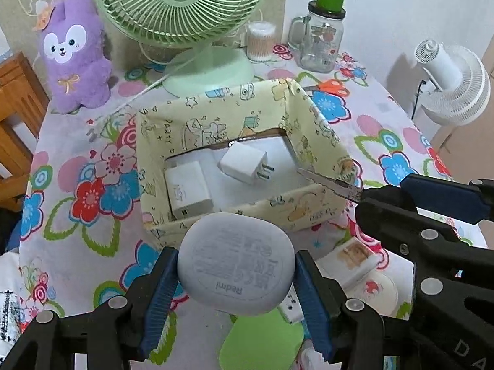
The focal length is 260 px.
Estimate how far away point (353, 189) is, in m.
0.123
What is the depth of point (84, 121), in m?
0.403
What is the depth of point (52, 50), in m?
0.319
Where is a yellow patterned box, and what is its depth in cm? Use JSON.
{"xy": [299, 129], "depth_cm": 30.2}
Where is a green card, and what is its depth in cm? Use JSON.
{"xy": [261, 355], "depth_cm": 21.6}
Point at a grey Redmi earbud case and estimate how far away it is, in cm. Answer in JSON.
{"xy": [236, 263], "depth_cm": 10.2}
